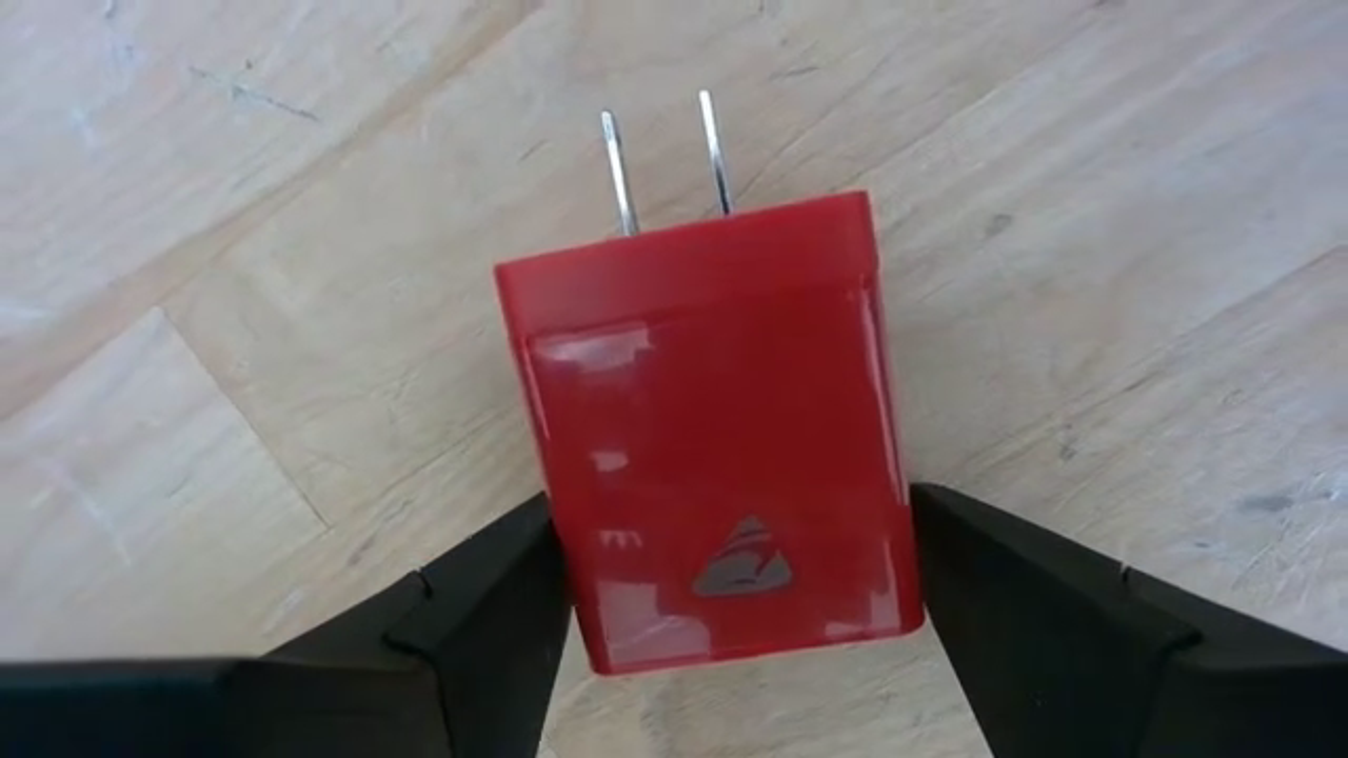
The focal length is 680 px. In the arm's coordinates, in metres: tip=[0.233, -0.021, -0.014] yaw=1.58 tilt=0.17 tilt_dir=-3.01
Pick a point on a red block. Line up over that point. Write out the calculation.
Red block: pixel (717, 441)
Where the gripper would land: (742, 504)
Offset right in the image ≈ -0.005 m
Offset up in the image ≈ 0.017 m
Image right, in the arm's axes = (cos(yaw), sin(yaw)) = (cos(1.58), sin(1.58)) = (-0.009, 1.000)
Image up, in the arm's axes = (-sin(yaw), cos(yaw)) = (-1.000, -0.009)
Move = offset right · image right + offset up · image up = -0.005 · (-0.009, 1.000) + 0.017 · (-1.000, -0.009) = (-0.017, -0.005) m
New position = tip + move = (0.233, -0.021) + (-0.017, -0.005) = (0.216, -0.026) m
Distance to move = √((-0.017)² + (-0.005)²) = 0.018 m
Lined up before the move (within 0.02 m)? 0.018 < 0.02, so yes
